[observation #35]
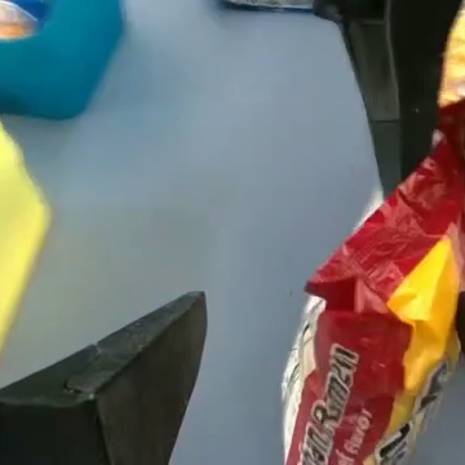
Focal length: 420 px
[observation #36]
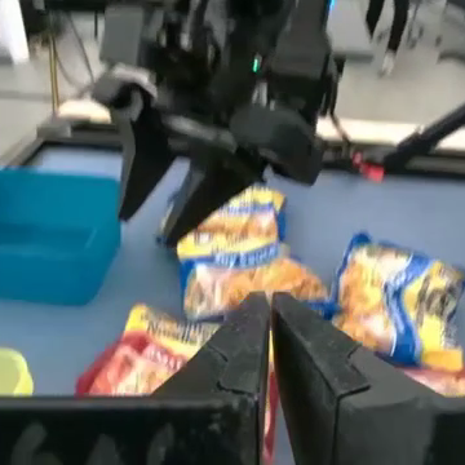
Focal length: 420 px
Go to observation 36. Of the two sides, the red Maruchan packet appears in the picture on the left.
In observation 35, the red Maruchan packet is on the right.
